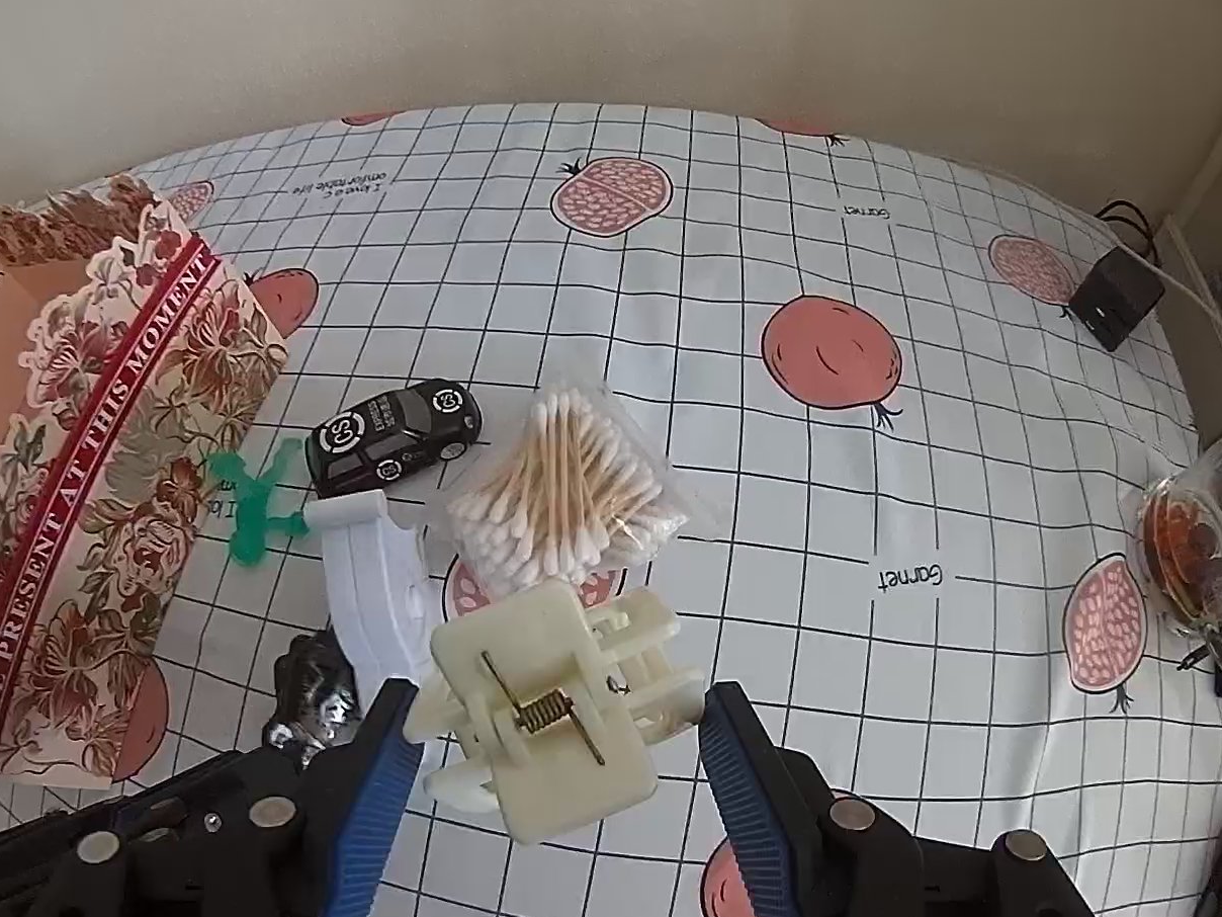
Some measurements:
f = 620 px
The black toy car, length end to end? -> 7.0 cm.
Would you say the black toy car is wider than 8.2 cm? Answer yes or no. -> No.
Next, the distance between the floral cardboard box near (69, 369) and the black toy car near (395, 433). -> 12.9 cm.
